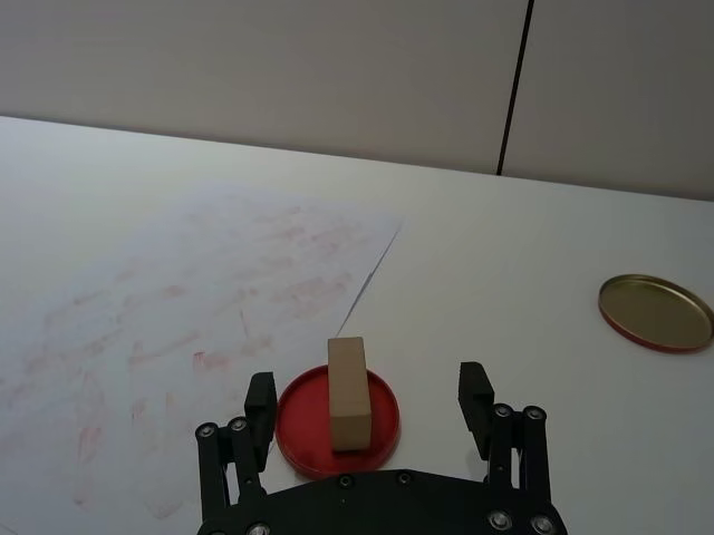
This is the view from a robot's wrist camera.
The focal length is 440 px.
The stamp located at [349, 390] is how far from the spot at pixel [184, 97]?
Answer:
40.9cm.
Need depth of the stamp located at [349, 390] from the camera.
Answer:
20.8cm.
The spot at pixel [184, 97] farther than the spot at pixel [350, 417] by?
Answer:
28.0cm.
How far away from the viewer does the spot at pixel [214, 284] sit?
Answer:
32.2cm.
I need to know: is the spot at pixel [39, 509] nearer the camera than the spot at pixel [553, 38] is? True or false?
Answer:
True.
